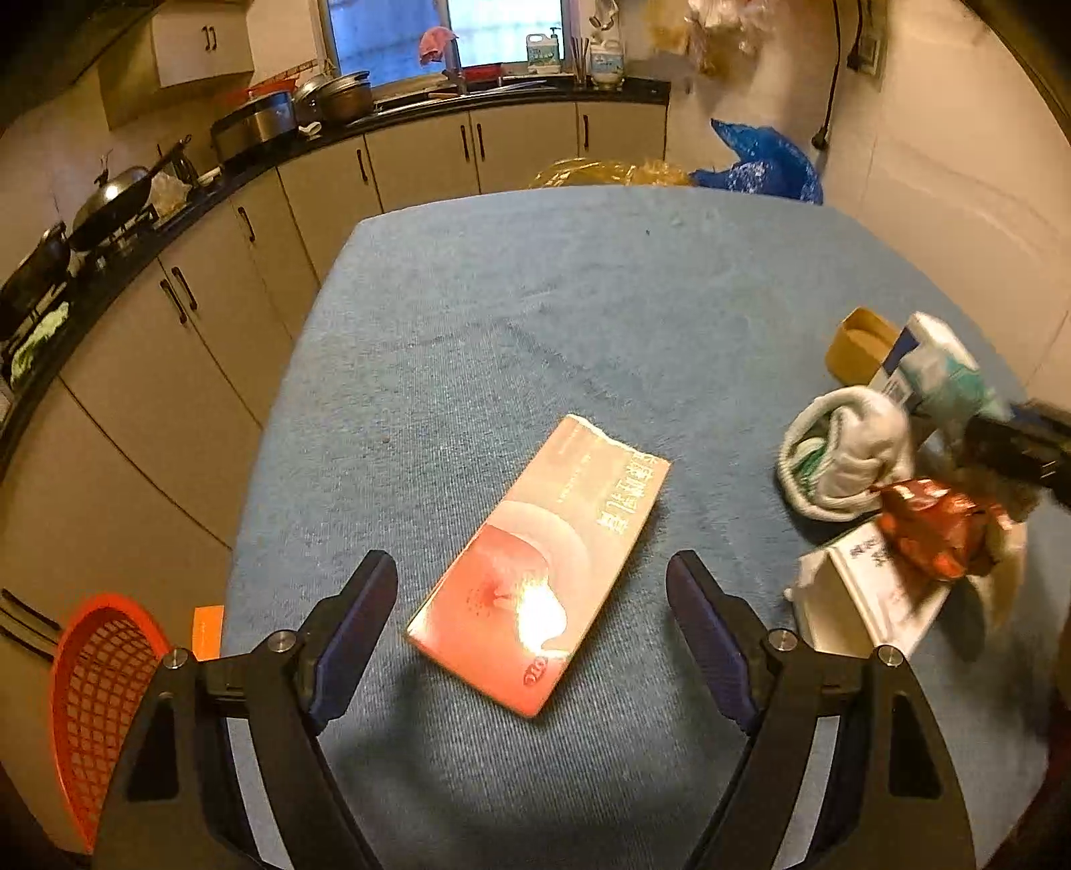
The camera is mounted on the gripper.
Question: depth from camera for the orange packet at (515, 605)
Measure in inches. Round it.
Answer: 5 inches.

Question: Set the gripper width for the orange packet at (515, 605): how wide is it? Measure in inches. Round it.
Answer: 2 inches.

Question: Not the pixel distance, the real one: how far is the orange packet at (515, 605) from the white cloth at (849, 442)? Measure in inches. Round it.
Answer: 5 inches.

